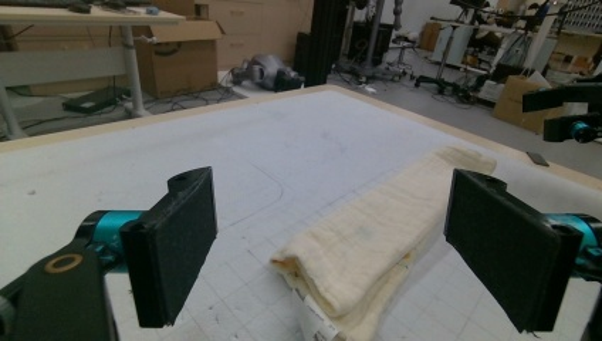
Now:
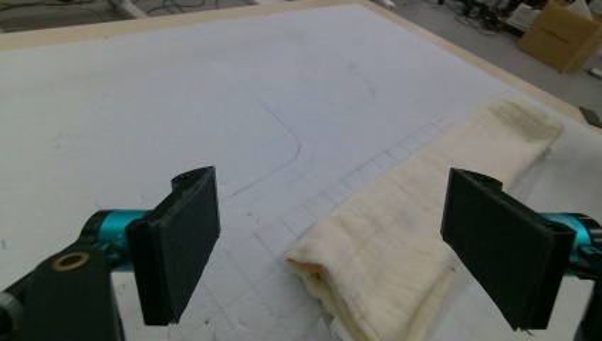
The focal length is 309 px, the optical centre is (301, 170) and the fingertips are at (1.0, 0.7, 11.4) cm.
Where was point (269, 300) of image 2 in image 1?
[258, 293]
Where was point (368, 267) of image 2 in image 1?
[334, 264]
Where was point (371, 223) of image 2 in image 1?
[336, 235]
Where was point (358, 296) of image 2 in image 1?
[323, 276]
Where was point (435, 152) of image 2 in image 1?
[389, 186]
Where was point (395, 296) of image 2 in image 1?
[354, 280]
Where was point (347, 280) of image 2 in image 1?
[313, 265]
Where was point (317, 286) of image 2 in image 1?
[295, 280]
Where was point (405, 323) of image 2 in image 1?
[361, 296]
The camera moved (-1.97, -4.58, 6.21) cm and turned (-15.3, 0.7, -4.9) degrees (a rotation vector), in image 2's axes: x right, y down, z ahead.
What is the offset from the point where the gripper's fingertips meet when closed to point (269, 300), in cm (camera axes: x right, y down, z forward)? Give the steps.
In image 1: (258, 293)
Lens distortion: small
Without the rotation = (258, 293) rotated by (15.3, -0.7, 4.9) degrees = (251, 201)
Disparity in y = 201 − 300 = -99 px
Pixels from centre = 201 − 170 = 31 px
Depth = (focal length × move down − pixels from centre × move ahead) ÷ disparity = (309 × (-4.58) − 31 × 6.21) ÷ (-99) = (-1415.22 − 192.51) ÷ (-99) = -1607.73 ÷ (-99) = 16.2 cm
Right of the camera = (x − centre x) × depth ÷ focal length = (269 − 301) × 16.2 ÷ 309 = -1.7 cm
Down from the camera = (y − centre y) × depth ÷ focal length = (300 − 170) × 16.2 ÷ 309 = 6.8 cm
Offset = (right, down, depth) − fingertips = (-1.7, 6.8, 16.2) − (1.0, 0.7, 11.4) = (-2.7, 6.1, 4.8) cm
Between the fingers? no
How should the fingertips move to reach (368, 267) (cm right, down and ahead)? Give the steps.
In image 1: (334, 264)
Lens distortion: small
Without the rotation = (334, 264) rotated by (15.3, -0.7, 4.9) degrees = (324, 181)
Disparity in y = 181 − 267 = -86 px
Pixels from centre = 181 − 170 = 11 px
Depth = (focal length × move down − pixels from centre × move ahead) ÷ disparity = (309 × (-4.58) − 11 × 6.21) ÷ (-86) = (-1415.22 − 68.31) ÷ (-86) = -1483.53 ÷ (-86) = 17.3 cm
Right of the camera = (x − centre x) × depth ÷ focal length = (368 − 301) × 17.3 ÷ 309 = 3.8 cm
Down from the camera = (y − centre y) × depth ÷ focal length = (267 − 170) × 17.3 ÷ 309 = 5.4 cm
Offset = (right, down, depth) − fingertips = (3.8, 5.4, 17.3) − (1.0, 0.7, 11.4) = (2.8, 4.7, 5.9) cm
Between the fingers? no
